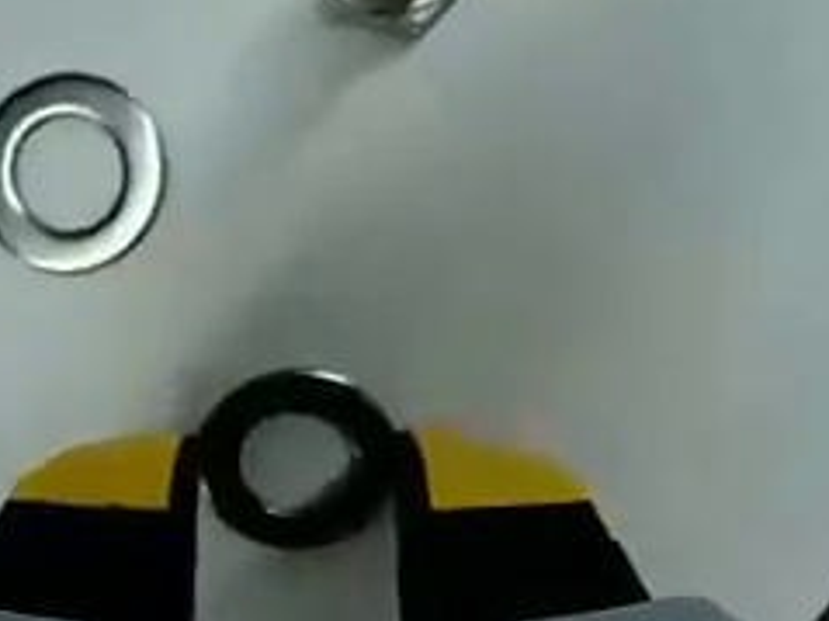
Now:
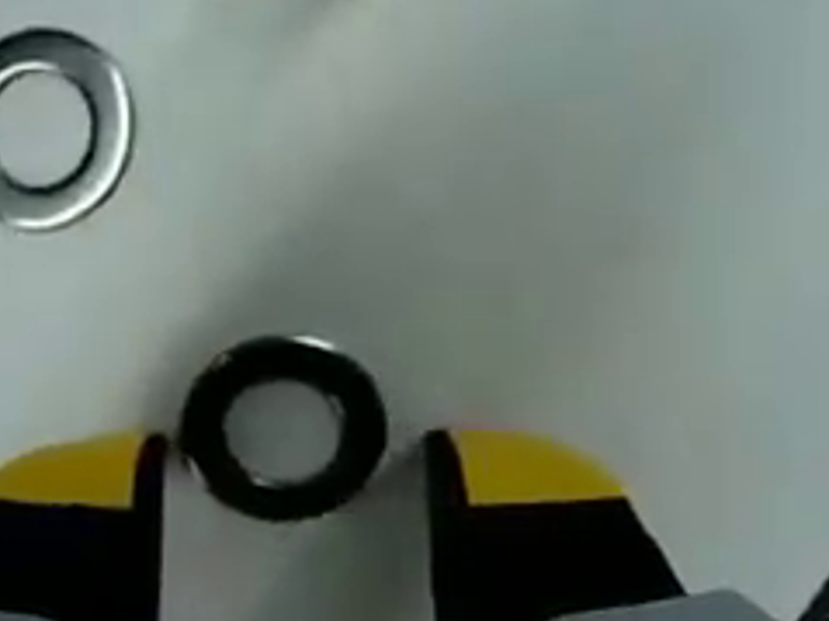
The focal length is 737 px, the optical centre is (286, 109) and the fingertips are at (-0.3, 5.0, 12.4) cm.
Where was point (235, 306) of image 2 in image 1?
[256, 348]
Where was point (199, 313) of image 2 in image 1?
[220, 357]
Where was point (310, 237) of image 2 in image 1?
[334, 284]
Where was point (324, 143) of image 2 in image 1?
[352, 199]
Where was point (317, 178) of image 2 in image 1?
[344, 231]
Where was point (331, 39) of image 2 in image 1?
[365, 101]
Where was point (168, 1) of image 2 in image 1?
[205, 57]
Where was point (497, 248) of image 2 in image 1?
[512, 297]
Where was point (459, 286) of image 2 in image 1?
[473, 331]
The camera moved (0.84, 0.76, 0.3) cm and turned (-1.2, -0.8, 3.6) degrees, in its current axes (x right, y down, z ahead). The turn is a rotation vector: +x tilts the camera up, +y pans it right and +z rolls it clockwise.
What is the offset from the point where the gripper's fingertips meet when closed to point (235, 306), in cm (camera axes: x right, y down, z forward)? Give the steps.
Match in image 1: (256, 348)
Lens distortion: small
Corrected for the turn = (256, 348) rotated by (1.2, 0.8, -3.6) degrees = (281, 332)
Shift in x = 281 − 235 = 46 px
Pixels from centre = 281 − 286 = -5 px
Depth = (focal length × move right − pixels from centre × move ahead) / shift = (737 × 0.84 − (-5) × 0.3) / 46 = (619.08 − (-1.5)) / 46 = 620.58 / 46 = 13.5 cm
Right of the camera = (x − centre x) × depth / focal length = (235 − 286) × 13.5 / 737 = -0.9 cm
Down from the camera = (y − centre y) × depth / focal length = (306 − 109) × 13.5 / 737 = 3.6 cm
From the fingertips = (right, down, depth) − fingertips = (-0.9, 3.6, 13.5) − (-0.3, 5.0, 12.4) = (-0.6, -1.4, 1.1) cm
Is that point where the fingertips would close? maybe
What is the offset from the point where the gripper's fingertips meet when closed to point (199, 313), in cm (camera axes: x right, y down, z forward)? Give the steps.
Match in image 1: (220, 357)
Lens distortion: small
Corrected for the turn = (220, 357) rotated by (1.2, 0.8, -3.6) degrees = (246, 343)
Shift in x = 246 − 199 = 47 px
Pixels from centre = 246 − 286 = -40 px
Depth = (focal length × move right − pixels from centre × move ahead) / shift = (737 × 0.84 − (-40) × 0.3) / 47 = (619.08 − (-12)) / 47 = 631.08 / 47 = 13.4 cm
Right of the camera = (x − centre x) × depth / focal length = (199 − 286) × 13.4 / 737 = -1.6 cm
Down from the camera = (y − centre y) × depth / focal length = (313 − 109) × 13.4 / 737 = 3.7 cm
From the fingertips = (right, down, depth) − fingertips = (-1.6, 3.7, 13.4) − (-0.3, 5.0, 12.4) = (-1.3, -1.3, 1.0) cm
Is that point where the fingertips would close? maybe
